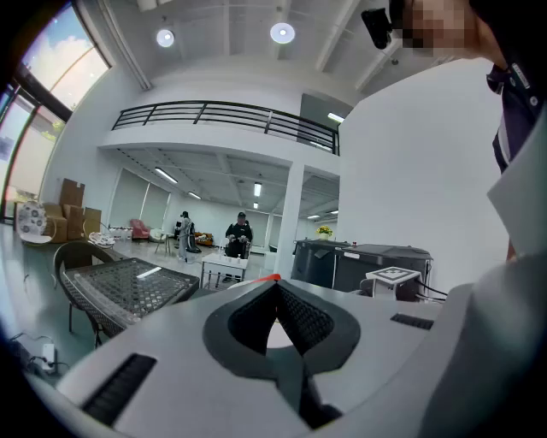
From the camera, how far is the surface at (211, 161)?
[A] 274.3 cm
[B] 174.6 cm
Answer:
[A]
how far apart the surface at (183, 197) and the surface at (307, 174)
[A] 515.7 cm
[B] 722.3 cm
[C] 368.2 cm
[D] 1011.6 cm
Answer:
[A]
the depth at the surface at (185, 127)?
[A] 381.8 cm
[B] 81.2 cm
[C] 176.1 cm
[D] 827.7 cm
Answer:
[C]
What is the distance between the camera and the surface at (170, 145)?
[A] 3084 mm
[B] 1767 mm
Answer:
[B]
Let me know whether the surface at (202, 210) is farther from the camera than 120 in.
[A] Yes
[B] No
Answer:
[A]
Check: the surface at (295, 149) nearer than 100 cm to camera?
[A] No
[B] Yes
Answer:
[A]
